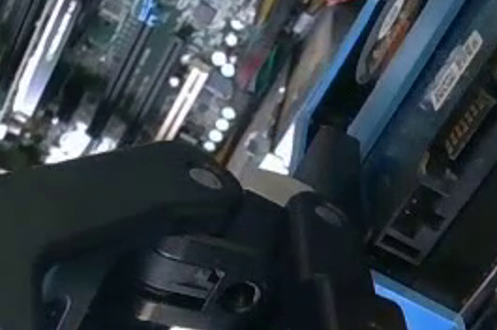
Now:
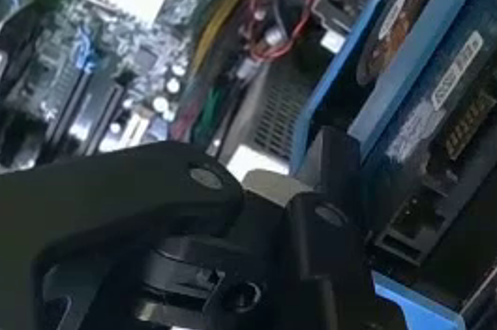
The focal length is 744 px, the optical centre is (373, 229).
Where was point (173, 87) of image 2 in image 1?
[231, 41]
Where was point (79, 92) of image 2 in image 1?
[140, 46]
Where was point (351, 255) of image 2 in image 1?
on the gripper
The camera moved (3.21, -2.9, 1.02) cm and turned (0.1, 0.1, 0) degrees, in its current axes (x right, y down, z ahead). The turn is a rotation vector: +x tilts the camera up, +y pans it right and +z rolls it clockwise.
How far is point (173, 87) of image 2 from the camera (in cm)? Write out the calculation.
Match in image 1: (231, 41)
Lens distortion: small
With the camera's turn undone = (231, 41) rotated by (-0.1, -0.1, 0) degrees = (230, 42)
Shift in x = 230 - 173 = 57 px
Pixels from centre = 230 - 373 = -143 px
Depth = (focal length * move right - pixels from centre * move ahead) / shift = (744 * 3.21 - (-143) * 1.02) / 57 = (2388.24 - (-145.86)) / 57 = 2534.1 / 57 = 44.5 cm
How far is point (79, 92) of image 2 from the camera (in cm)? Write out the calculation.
Match in image 1: (140, 46)
Lens distortion: small
With the camera's turn undone = (140, 46) rotated by (-0.1, -0.1, 0) degrees = (139, 47)
Shift in x = 139 - 79 = 60 px
Pixels from centre = 139 - 373 = -234 px
Depth = (focal length * move right - pixels from centre * move ahead) / shift = (744 * 3.21 - (-234) * 1.02) / 60 = (2388.24 - (-238.68)) / 60 = 2626.92 / 60 = 43.8 cm
